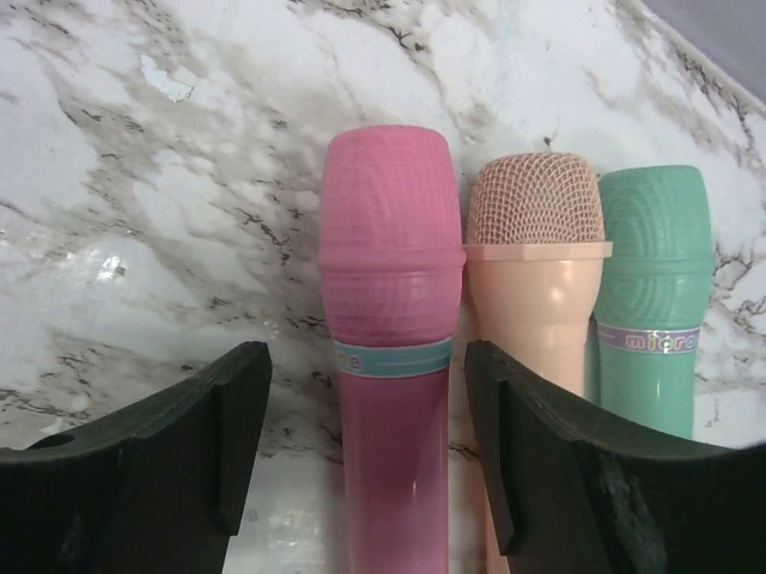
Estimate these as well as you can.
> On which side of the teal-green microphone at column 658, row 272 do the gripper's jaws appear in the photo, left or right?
left
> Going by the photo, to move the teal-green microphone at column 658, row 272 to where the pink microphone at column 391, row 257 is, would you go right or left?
left
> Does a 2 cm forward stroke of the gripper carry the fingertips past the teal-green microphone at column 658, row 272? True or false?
false
